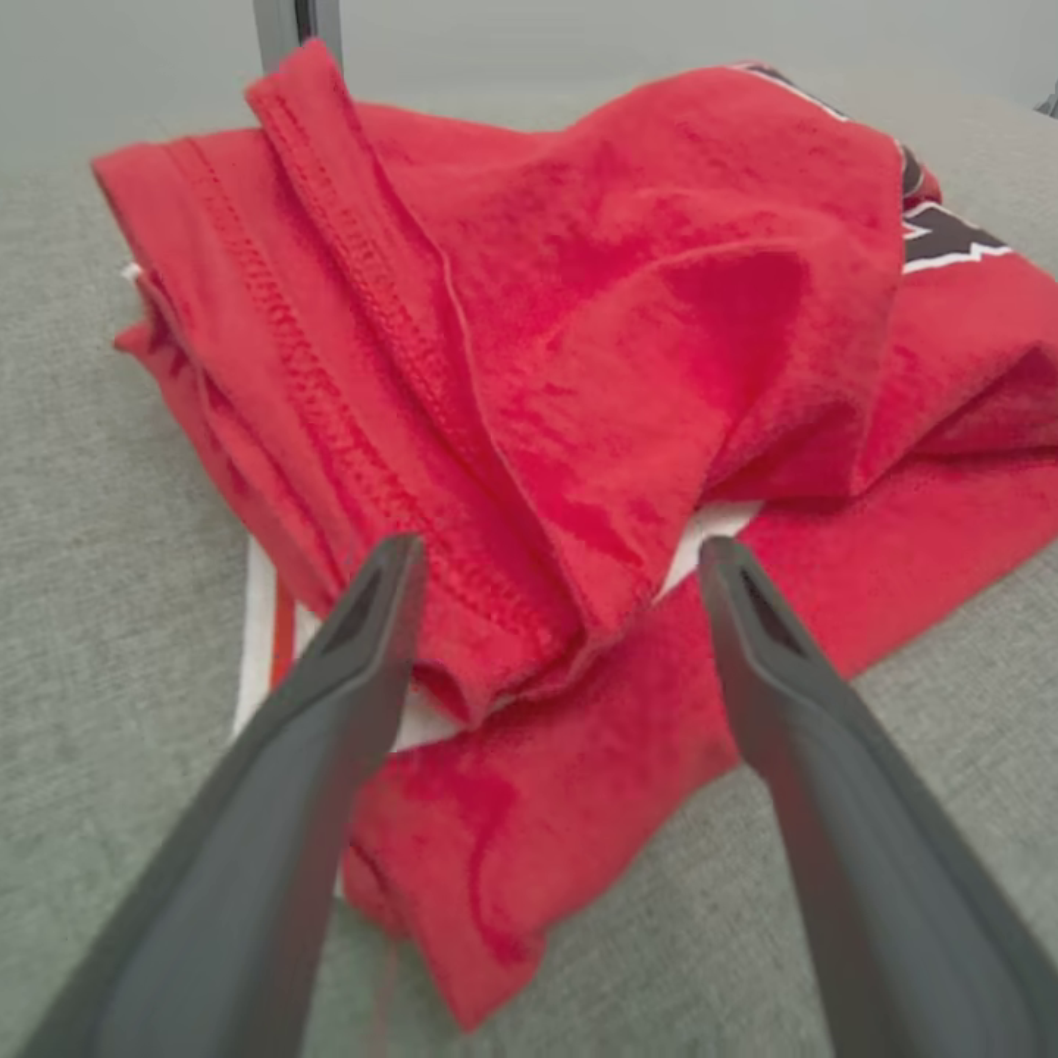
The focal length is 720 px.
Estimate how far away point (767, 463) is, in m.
0.14
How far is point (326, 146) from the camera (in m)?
0.14
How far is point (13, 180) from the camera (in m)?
0.22
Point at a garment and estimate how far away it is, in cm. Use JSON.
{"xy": [616, 324], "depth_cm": 13.9}
